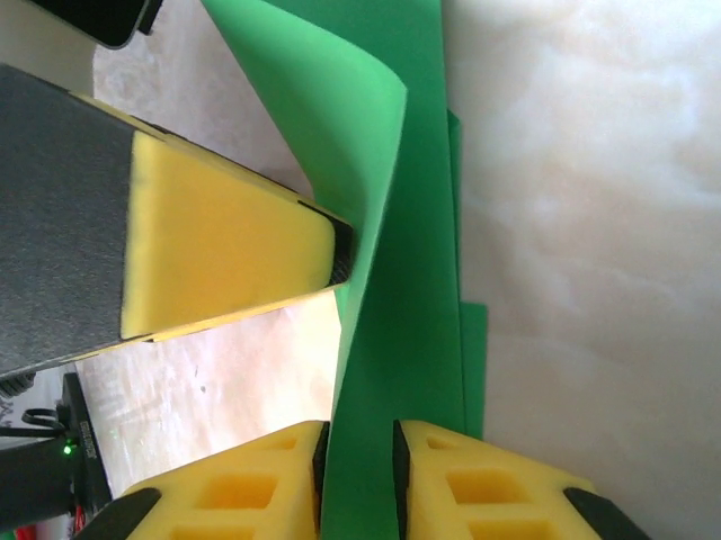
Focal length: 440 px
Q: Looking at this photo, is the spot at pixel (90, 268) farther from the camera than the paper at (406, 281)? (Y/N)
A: N
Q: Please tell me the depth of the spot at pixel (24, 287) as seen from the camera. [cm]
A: 7.4 cm or so.
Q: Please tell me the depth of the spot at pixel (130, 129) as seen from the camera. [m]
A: About 0.071 m from the camera.
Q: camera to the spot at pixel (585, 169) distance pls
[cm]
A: Approximately 7.3 cm.
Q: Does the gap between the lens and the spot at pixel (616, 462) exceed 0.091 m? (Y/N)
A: N
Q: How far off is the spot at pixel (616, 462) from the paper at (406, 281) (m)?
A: Somewhere around 0.049 m.
